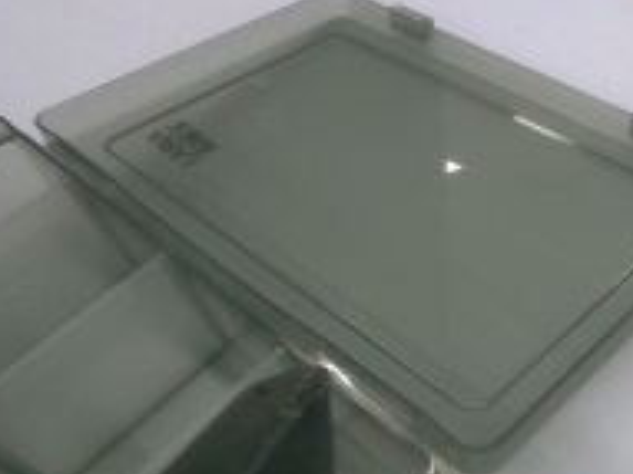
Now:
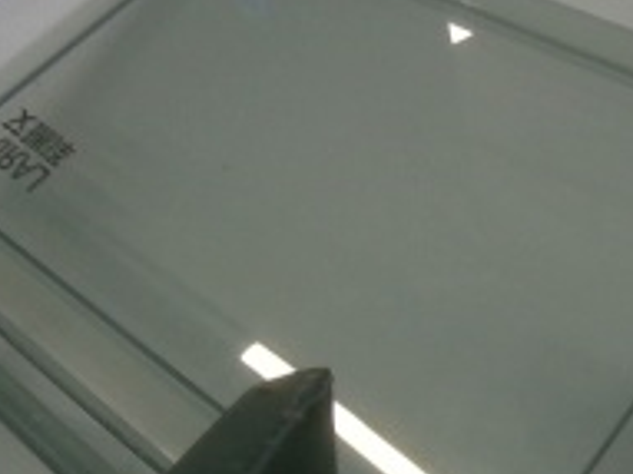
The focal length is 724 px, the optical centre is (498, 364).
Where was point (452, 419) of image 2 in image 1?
[455, 336]
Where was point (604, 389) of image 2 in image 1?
[558, 327]
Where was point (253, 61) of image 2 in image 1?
[339, 116]
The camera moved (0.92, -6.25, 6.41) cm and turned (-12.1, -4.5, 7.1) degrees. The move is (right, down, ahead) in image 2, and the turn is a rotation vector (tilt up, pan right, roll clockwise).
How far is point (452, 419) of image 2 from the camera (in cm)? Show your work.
Same point in image 1: (455, 336)
Lens distortion: small
Corrected for the turn = (455, 336) rotated by (12.1, 4.5, -7.1) degrees = (499, 182)
Shift in y = 182 − 419 = -237 px
Pixels from centre = 182 − 364 = -182 px
Depth = (focal length × move down − pixels from centre × move ahead) / shift = (724 × (-6.25) − (-182) × 6.41) / (-237) = (-4525 − (-1166.62)) / (-237) = -3358.38 / (-237) = 14.2 cm
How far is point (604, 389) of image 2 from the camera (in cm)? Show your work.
Same point in image 1: (558, 327)
Lens distortion: small
Corrected for the turn = (558, 327) rotated by (12.1, 4.5, -7.1) degrees = (604, 158)
Shift in y = 158 − 389 = -231 px
Pixels from centre = 158 − 364 = -206 px
Depth = (focal length × move down − pixels from centre × move ahead) / shift = (724 × (-6.25) − (-206) × 6.41) / (-231) = (-4525 − (-1320.46)) / (-231) = -3204.54 / (-231) = 13.9 cm
